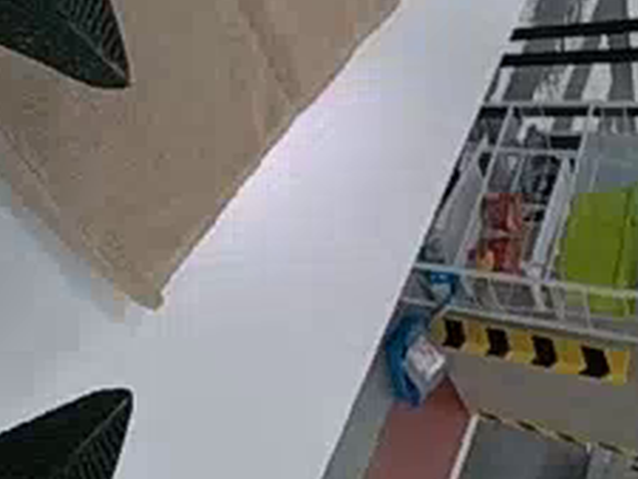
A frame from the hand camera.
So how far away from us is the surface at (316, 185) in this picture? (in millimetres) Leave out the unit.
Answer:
499
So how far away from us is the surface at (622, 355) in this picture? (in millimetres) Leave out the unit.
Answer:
2102
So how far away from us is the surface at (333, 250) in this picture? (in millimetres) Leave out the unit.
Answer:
527
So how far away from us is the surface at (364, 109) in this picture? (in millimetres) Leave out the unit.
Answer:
546
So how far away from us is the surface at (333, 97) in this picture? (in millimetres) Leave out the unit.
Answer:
508
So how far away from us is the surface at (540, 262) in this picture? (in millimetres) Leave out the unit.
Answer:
2159
